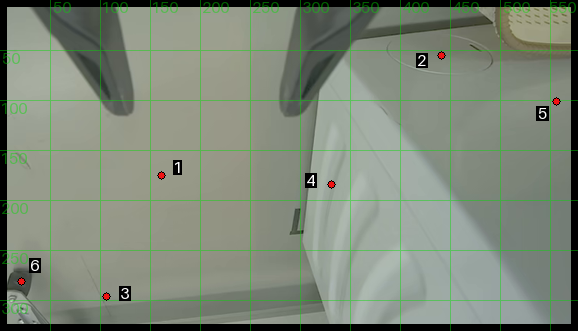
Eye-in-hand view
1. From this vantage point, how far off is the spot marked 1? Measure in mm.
I'd estimate 645 millimetres.
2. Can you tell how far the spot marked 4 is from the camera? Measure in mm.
The camera is 594 millimetres from the spot marked 4.
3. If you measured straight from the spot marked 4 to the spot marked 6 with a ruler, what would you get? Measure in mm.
Straight line: 664 millimetres.
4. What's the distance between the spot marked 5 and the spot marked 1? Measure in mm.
I'd say 547 millimetres.
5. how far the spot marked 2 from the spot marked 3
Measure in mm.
Roughly 874 millimetres in a straight line.
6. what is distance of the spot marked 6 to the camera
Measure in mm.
That's 727 millimetres.
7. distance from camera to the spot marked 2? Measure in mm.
About 463 millimetres from the camera.
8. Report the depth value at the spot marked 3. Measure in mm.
The depth is 890 millimetres.
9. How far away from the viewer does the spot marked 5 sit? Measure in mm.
Somewhere near 397 millimetres.
